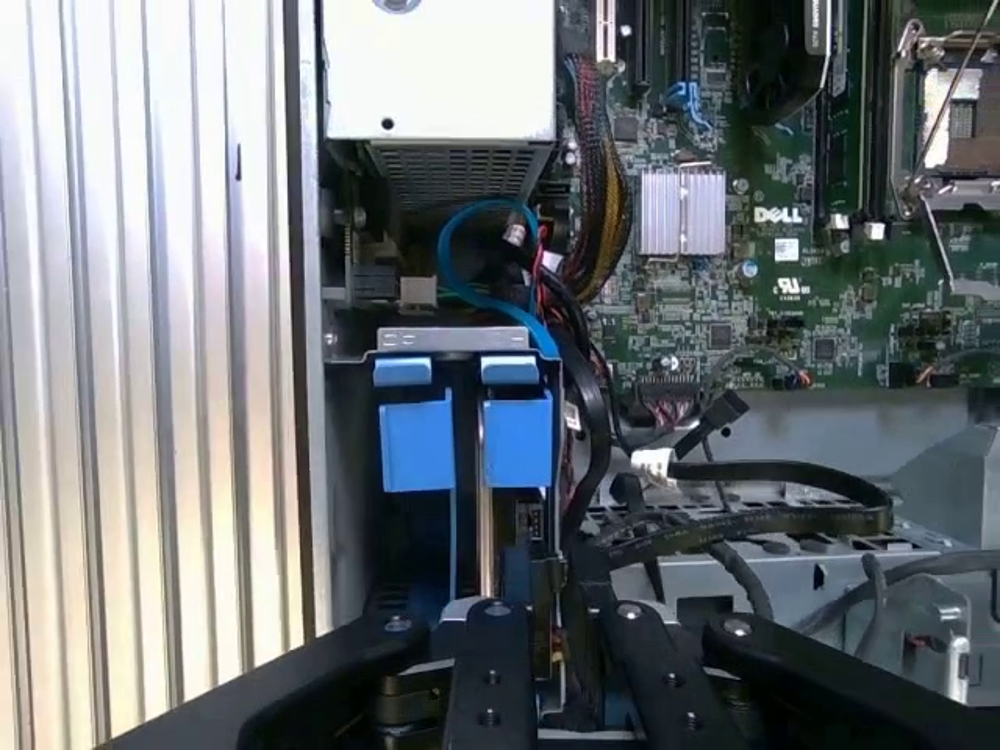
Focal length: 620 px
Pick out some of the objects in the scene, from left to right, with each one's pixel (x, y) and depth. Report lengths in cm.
- silver heat sink: [419, 175]; 19.9 cm
- blue cable: [547, 347]; 22.5 cm
- black cable: [566, 302]; 23.7 cm
- black cable: [580, 375]; 22.3 cm
- black cable: [638, 439]; 32.0 cm
- blue cable: [678, 96]; 30.0 cm
- silver heat sink: [683, 210]; 31.1 cm
- blue cable: [696, 116]; 30.1 cm
- black cable: [725, 361]; 32.5 cm
- black cable: [727, 408]; 30.0 cm
- green motherboard: [860, 308]; 32.9 cm
- black cable: [875, 574]; 21.0 cm
- black cable: [950, 563]; 22.0 cm

